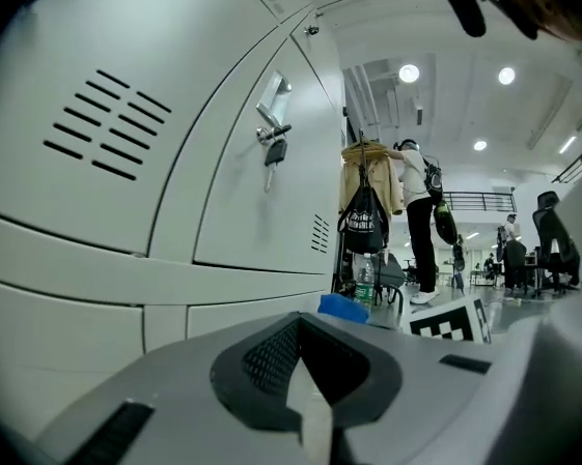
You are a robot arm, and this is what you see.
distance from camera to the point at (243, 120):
5.3 in
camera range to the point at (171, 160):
3.5 in
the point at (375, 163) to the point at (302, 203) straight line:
60.3 in
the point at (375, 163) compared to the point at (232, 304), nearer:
The point at (232, 304)
